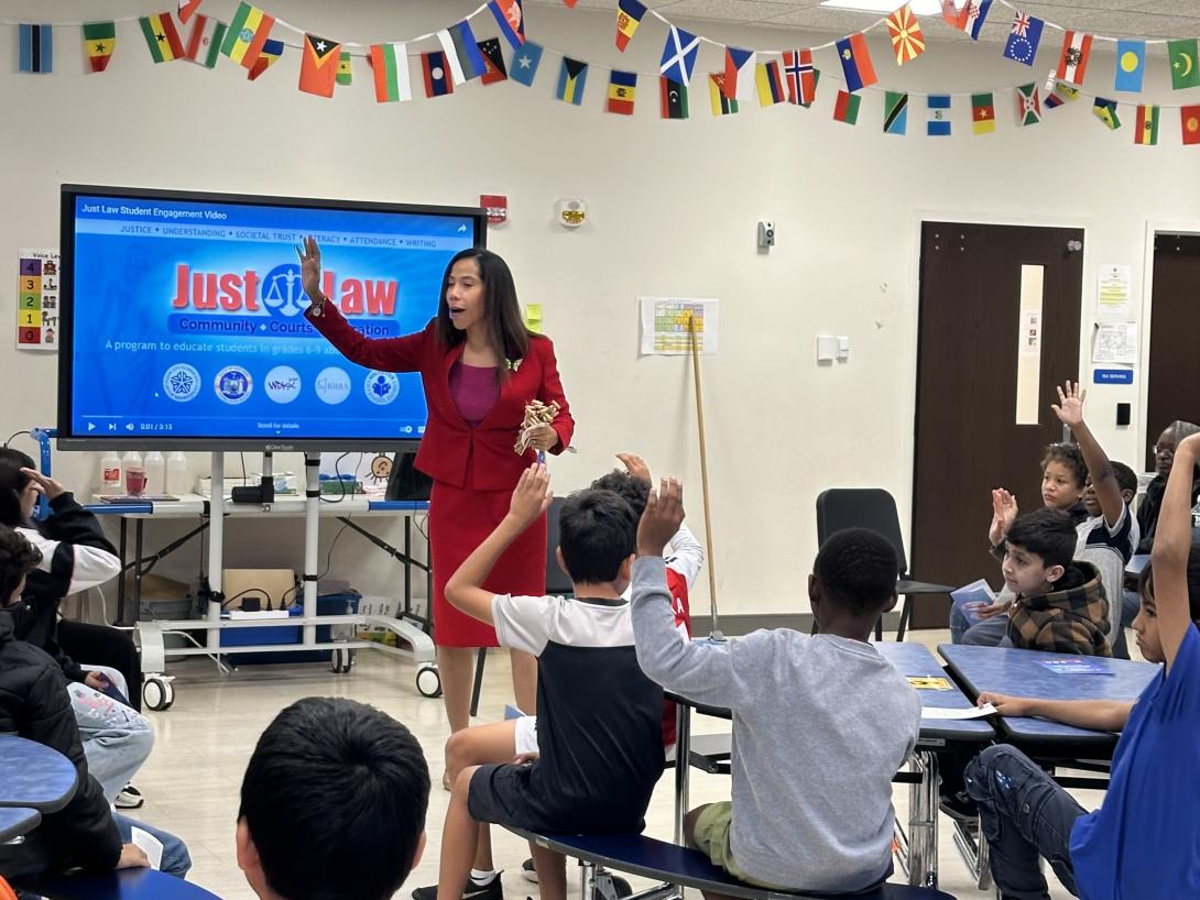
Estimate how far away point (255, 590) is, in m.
6.066
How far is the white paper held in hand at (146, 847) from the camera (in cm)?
267.4
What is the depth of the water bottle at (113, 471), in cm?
592.2
